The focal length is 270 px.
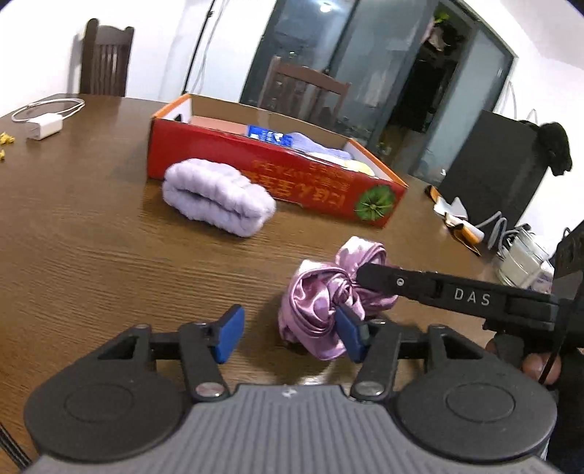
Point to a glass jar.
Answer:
(525,259)

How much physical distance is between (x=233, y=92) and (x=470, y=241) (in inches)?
69.50

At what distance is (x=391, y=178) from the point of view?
1.204ft

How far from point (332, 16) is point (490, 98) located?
5.835 ft

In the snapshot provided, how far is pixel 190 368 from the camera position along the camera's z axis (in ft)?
0.225

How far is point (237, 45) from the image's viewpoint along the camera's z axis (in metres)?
1.450

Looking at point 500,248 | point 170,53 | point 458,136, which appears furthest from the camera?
point 458,136

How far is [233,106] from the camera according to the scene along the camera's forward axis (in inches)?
16.65

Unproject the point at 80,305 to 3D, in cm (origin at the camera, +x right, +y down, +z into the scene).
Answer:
(-13.0, 3.8, 13.0)

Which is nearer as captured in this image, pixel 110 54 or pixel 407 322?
pixel 407 322

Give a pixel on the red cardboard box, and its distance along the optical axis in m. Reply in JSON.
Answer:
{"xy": [277, 175], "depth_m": 0.292}

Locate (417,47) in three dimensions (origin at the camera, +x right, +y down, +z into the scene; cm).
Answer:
(103.5, -160.7, 161.7)

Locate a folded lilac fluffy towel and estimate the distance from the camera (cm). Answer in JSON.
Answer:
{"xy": [217, 199], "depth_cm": 22.0}

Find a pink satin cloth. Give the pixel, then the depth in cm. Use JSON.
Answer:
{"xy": [321, 303], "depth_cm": 14.9}

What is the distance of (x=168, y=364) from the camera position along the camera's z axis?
126mm

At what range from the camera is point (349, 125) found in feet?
6.879

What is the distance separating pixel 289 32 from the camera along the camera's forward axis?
5.065 feet

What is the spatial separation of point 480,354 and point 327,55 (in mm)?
2197

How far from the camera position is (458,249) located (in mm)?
436

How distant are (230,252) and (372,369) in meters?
0.172

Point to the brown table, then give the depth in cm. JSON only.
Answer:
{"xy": [91, 237], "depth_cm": 17.4}

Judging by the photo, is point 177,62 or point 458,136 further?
point 458,136
